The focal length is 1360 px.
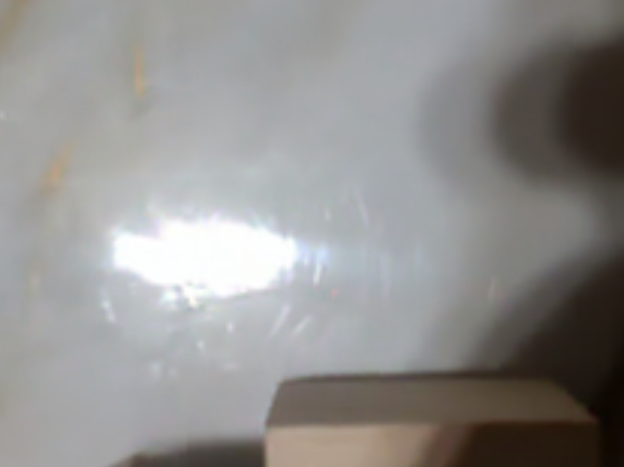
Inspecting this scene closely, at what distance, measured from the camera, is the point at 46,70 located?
252 mm

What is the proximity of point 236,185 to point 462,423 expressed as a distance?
0.233ft

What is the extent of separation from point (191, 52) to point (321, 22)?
0.02 metres

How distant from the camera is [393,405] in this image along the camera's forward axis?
0.22m

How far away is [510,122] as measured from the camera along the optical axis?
0.25 meters

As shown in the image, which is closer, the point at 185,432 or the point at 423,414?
the point at 423,414

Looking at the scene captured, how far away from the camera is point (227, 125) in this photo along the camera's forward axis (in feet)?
0.83

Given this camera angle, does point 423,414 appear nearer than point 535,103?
Yes

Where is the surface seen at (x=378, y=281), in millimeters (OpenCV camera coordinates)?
(12, 9, 252)

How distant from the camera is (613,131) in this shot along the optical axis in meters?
0.25

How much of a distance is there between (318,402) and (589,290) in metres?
0.06

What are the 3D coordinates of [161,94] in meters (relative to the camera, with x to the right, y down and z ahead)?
(-0.028, -0.026, 0.252)

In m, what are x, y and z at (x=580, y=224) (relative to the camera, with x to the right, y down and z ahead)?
(0.048, -0.002, 0.251)

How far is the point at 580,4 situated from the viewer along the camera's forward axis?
0.25m

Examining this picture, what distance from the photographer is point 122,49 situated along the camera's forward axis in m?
0.25

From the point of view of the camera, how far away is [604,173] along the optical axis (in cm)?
25.0

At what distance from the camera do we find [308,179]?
0.826 feet

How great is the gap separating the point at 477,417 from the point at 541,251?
53mm

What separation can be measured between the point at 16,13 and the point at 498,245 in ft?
0.33

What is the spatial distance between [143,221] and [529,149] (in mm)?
72
